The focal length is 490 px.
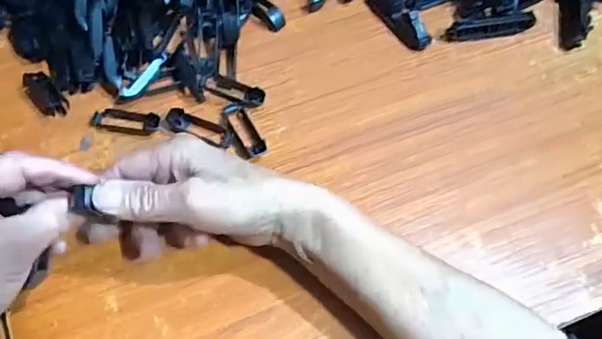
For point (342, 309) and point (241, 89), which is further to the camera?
point (241, 89)

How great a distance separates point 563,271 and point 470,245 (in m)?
0.065

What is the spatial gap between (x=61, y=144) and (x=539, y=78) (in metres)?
0.416

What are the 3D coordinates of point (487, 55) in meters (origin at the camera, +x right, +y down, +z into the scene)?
(0.163, -0.100, 0.476)

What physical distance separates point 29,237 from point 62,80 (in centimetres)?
18.1

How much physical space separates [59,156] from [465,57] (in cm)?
36.4

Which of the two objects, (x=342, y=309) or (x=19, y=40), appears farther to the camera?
(x=19, y=40)

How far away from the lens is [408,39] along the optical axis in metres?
0.465

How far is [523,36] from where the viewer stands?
497 mm

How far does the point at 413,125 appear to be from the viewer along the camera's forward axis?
0.426 metres

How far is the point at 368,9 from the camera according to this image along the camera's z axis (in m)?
0.489

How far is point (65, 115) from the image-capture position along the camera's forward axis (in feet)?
1.267

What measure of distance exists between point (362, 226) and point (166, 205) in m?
0.119

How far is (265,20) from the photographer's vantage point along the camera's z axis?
0.464 metres

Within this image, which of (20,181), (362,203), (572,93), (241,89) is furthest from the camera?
(572,93)

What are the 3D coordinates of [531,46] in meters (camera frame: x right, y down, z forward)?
(0.203, -0.109, 0.486)

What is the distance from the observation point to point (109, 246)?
33.9cm

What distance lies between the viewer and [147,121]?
15.37 inches

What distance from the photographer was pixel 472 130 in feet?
1.422

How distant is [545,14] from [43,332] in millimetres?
518

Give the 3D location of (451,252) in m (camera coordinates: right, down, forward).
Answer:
(0.107, 0.062, 0.371)

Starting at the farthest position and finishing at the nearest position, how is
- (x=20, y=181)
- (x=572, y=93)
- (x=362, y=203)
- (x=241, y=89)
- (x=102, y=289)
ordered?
(x=572, y=93)
(x=241, y=89)
(x=362, y=203)
(x=102, y=289)
(x=20, y=181)

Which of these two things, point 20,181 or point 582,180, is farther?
point 582,180
